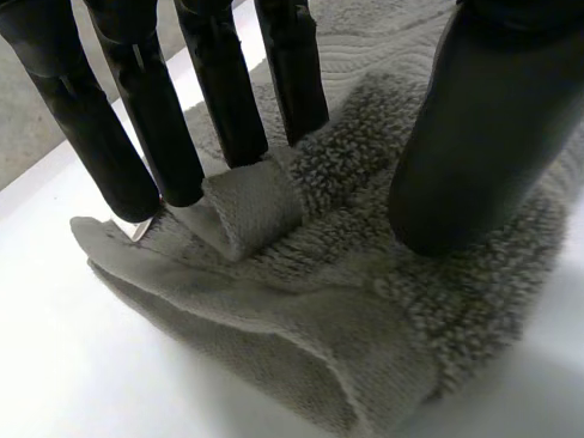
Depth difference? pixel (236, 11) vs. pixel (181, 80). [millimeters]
136 millimeters

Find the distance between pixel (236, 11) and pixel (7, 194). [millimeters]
400 millimeters

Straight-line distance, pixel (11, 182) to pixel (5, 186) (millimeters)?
8 millimeters

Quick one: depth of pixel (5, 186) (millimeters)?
563 millimeters

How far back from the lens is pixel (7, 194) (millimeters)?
522 millimeters

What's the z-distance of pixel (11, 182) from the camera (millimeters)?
566 millimeters

